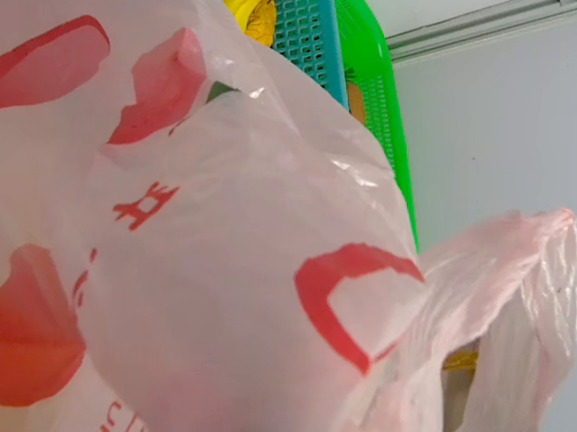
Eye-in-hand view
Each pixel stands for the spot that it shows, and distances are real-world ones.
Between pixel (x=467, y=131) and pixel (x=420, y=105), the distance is 80 millimeters.
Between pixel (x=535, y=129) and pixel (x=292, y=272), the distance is 841 millimeters.
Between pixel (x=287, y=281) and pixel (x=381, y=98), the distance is 808 millimeters.
